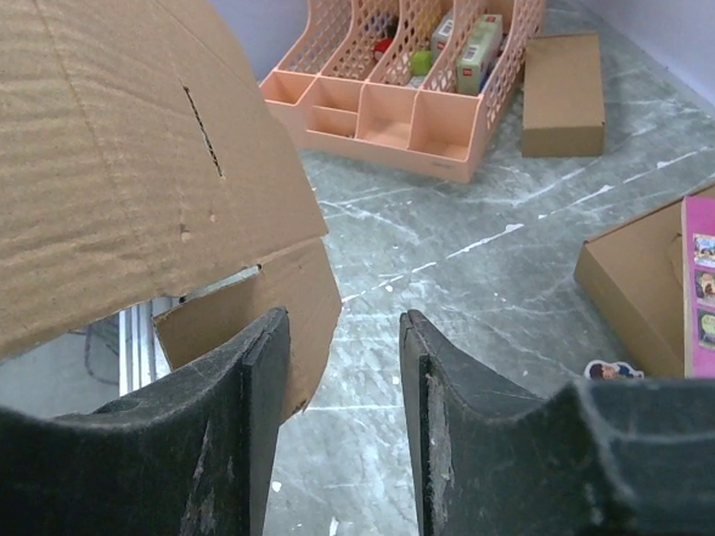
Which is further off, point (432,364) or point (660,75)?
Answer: Point (660,75)
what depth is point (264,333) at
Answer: 0.123 meters
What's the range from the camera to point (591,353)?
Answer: 0.470 meters
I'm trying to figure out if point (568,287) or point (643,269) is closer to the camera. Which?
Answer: Point (643,269)
